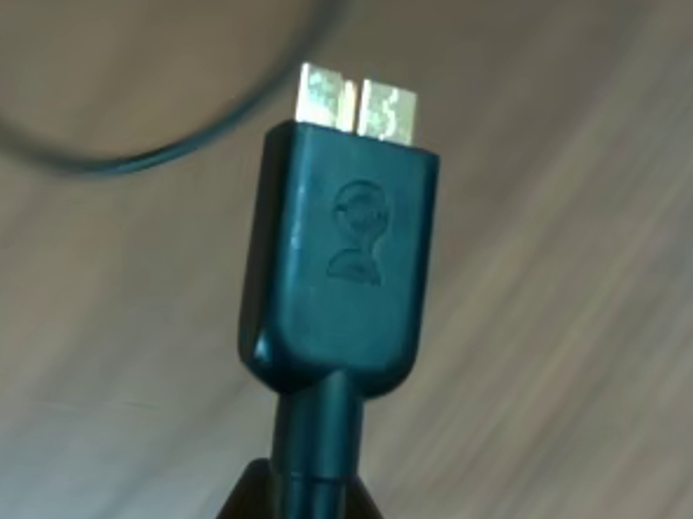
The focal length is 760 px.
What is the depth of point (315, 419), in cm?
7.5
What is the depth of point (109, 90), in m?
0.309
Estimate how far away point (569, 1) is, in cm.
26.3
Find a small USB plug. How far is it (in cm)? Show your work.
Location: (339, 257)
Edges: (255, 224), (428, 247)
Size in the image = √((428 − 255)² + (247 − 224)²) = 175 px
Real size ≈ 1.8 cm
Distance from the camera = focal length × real size ÷ size in the image = 760 × 1.8 ÷ 175 = 7.8 cm
